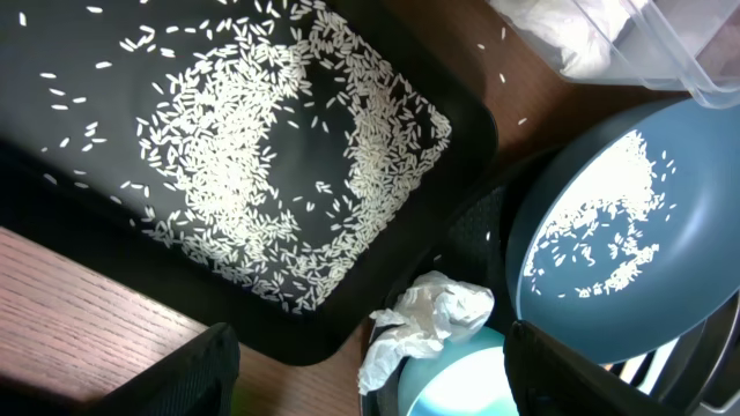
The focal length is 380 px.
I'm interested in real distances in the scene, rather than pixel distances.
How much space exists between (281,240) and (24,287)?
14.4cm

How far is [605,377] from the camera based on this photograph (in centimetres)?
6.4

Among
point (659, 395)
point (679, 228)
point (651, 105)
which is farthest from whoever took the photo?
point (659, 395)

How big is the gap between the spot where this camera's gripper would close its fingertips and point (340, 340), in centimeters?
14.0

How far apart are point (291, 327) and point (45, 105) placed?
0.180 meters

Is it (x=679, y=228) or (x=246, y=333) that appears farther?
(x=679, y=228)

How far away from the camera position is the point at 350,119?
223mm

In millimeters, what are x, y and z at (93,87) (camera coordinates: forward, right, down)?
(188, -141, -62)

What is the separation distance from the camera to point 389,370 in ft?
0.834

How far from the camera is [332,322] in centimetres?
24.6

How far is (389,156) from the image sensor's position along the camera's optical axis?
9.28 inches

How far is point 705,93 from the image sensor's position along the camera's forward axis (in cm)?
16.4

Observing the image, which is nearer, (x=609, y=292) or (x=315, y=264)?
(x=315, y=264)

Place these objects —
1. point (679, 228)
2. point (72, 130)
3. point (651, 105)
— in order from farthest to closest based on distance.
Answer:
point (679, 228) > point (651, 105) > point (72, 130)

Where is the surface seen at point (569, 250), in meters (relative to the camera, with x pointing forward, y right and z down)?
(0.281, 0.147, 0.030)

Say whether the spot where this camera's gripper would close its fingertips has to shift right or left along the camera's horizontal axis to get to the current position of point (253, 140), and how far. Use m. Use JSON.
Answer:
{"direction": "left", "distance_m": 0.067}

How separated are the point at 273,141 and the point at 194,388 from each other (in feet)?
0.524

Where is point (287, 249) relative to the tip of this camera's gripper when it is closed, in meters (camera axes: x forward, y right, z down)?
(0.143, -0.053, -0.009)

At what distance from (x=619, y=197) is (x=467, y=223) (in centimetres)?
11.6

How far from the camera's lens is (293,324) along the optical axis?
9.79 inches

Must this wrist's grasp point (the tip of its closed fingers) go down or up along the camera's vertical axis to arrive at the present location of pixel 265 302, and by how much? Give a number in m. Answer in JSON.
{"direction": "down", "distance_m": 0.026}

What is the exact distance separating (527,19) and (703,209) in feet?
0.697

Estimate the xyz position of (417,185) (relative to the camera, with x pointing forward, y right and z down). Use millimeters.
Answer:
(245, 29, -16)

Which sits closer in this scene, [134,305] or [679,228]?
[134,305]

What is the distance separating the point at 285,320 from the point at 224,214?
0.081 meters

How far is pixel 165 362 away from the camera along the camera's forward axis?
0.235ft

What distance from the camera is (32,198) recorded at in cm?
18.8
